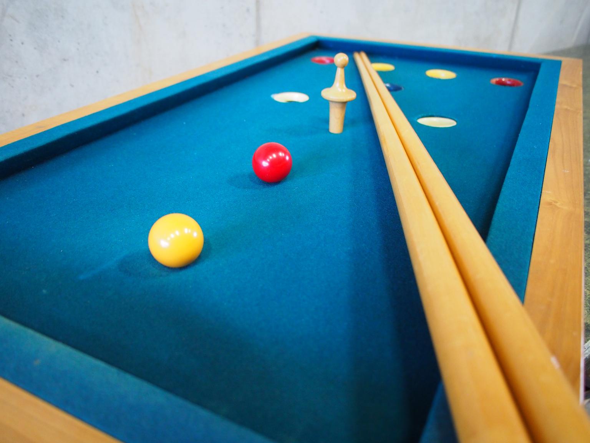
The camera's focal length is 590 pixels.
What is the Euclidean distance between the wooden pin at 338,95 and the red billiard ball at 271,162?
18.5 cm

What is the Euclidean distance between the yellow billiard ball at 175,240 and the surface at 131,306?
7.2 cm

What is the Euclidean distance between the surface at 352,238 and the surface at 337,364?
16.7 cm

